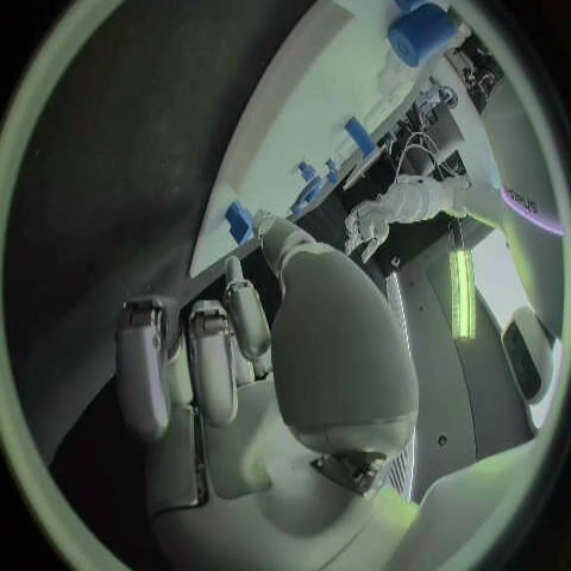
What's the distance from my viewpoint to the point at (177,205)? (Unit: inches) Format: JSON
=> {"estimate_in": 3.4}
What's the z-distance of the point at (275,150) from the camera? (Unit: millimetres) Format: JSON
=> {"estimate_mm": 92}
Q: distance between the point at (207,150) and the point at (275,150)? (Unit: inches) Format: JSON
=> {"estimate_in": 1.7}
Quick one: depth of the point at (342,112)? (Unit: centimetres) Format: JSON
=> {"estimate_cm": 10.5}
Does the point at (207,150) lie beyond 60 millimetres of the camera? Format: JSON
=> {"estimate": true}
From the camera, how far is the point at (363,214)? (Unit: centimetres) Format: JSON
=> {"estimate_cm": 40.5}
